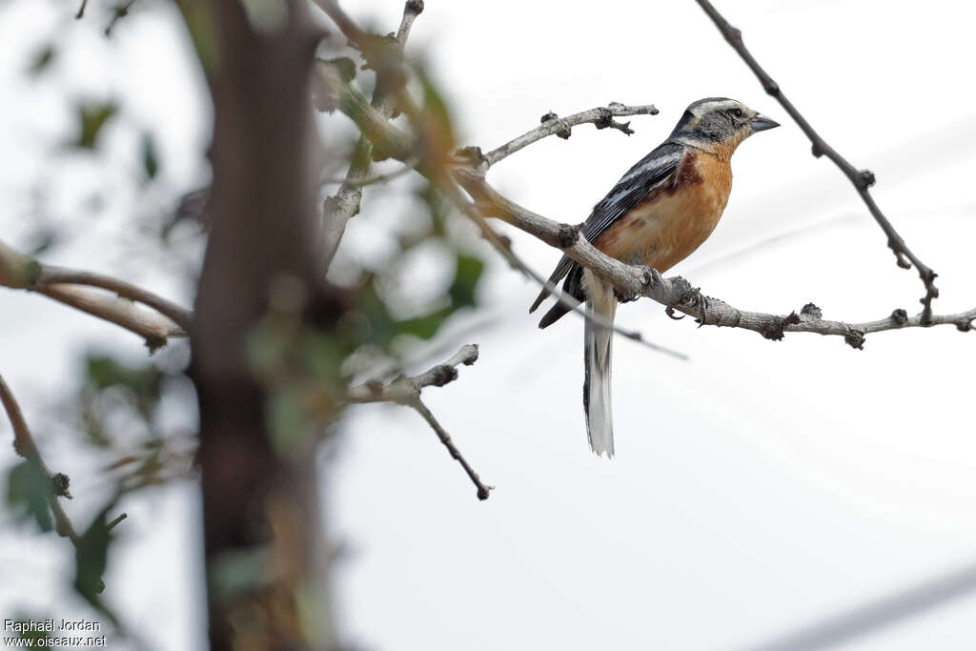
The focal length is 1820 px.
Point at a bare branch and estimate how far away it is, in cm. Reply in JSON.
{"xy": [568, 125], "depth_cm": 73.2}
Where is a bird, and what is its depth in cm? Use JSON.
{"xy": [652, 230], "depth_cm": 92.2}
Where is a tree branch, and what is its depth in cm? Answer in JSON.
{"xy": [622, 272], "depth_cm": 71.9}
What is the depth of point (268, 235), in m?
0.429
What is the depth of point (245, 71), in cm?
43.1
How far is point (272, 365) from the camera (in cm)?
43.1
